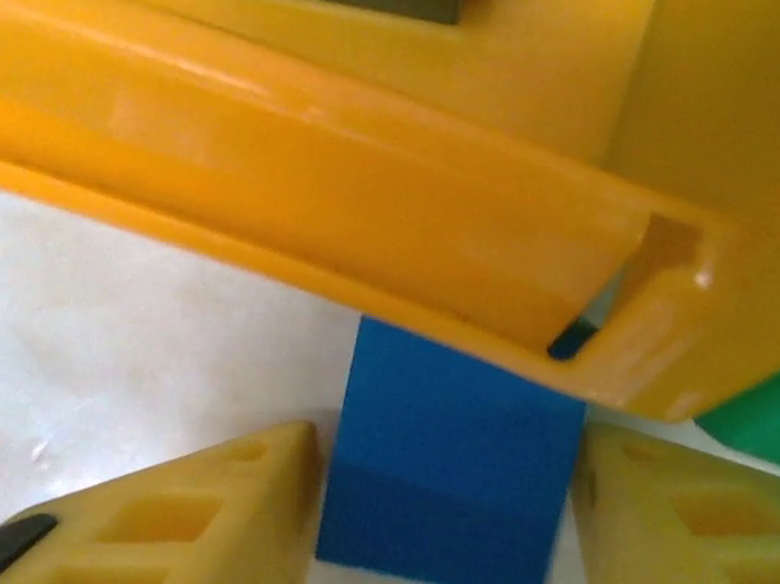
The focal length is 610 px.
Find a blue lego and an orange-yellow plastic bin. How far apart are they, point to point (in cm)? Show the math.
Blue lego: pixel (453, 455), depth ≈ 8.2 cm
Orange-yellow plastic bin: pixel (686, 102), depth ≈ 6.6 cm
Gap across the image ≈ 5.1 cm
Depth gap = 8.2 - 6.6 = 1.6 cm
Straight-line distance = √(gap across the image² + depth gap²) = √(5.1² + 1.6²) = 5.3 cm
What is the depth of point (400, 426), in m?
0.08
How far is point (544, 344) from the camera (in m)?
0.06
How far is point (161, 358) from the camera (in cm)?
9.5
